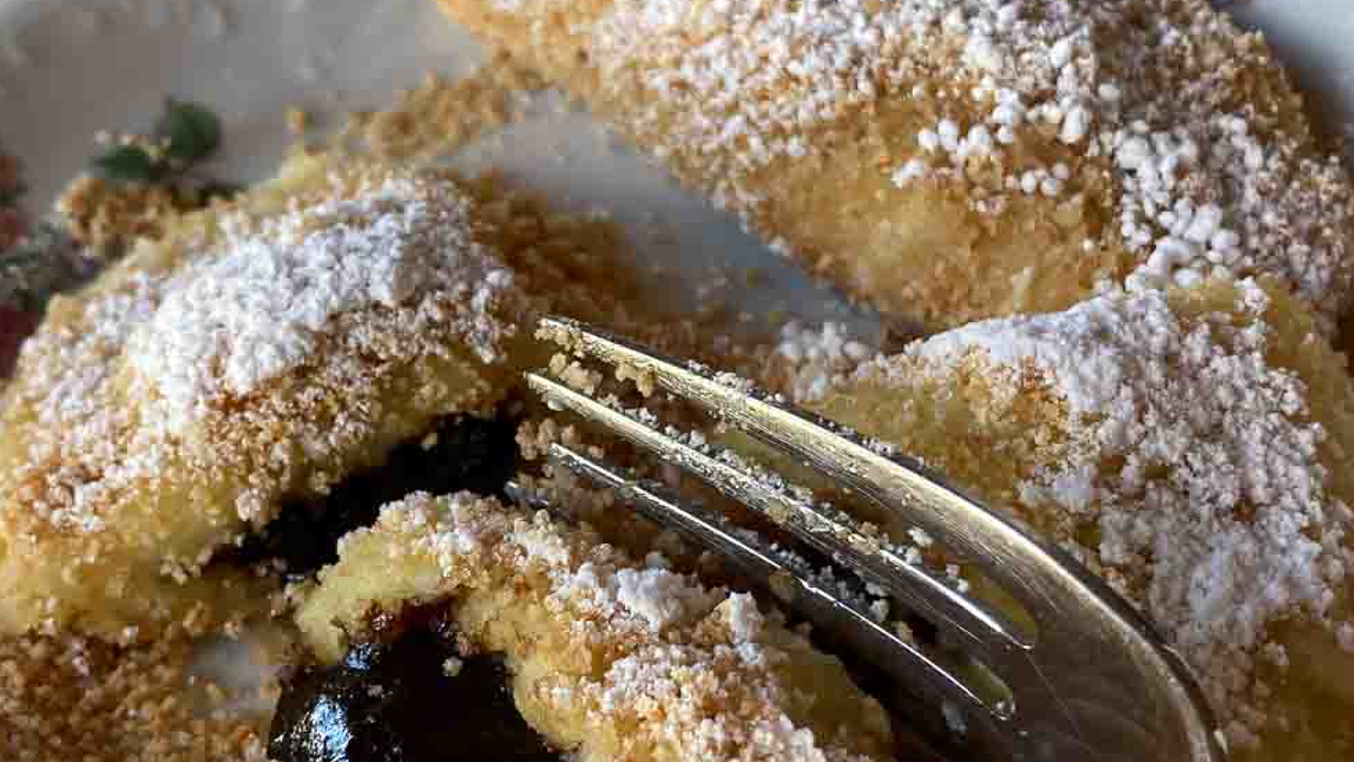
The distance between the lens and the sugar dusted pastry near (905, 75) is 0.236 metres.
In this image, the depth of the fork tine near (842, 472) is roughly 0.200 metres.
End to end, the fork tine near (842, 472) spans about 0.046 metres.
